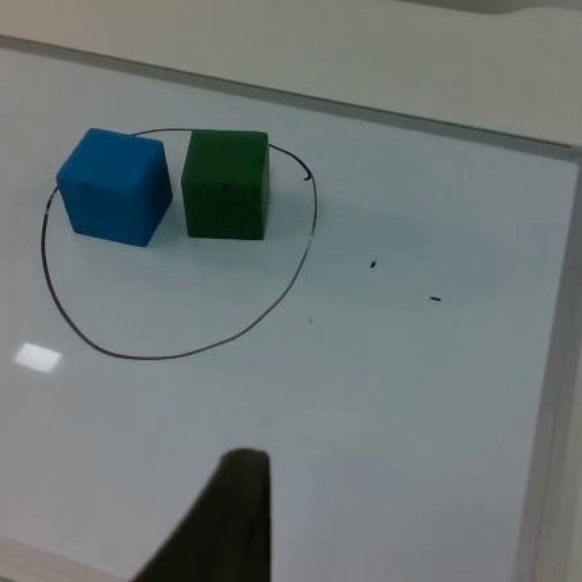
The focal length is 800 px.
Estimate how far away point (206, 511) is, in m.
0.10
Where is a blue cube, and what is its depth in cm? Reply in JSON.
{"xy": [116, 185], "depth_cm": 47.5}
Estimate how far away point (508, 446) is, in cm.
41.8
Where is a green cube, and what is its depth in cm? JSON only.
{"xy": [226, 185], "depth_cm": 47.4}
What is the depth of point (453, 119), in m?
0.61
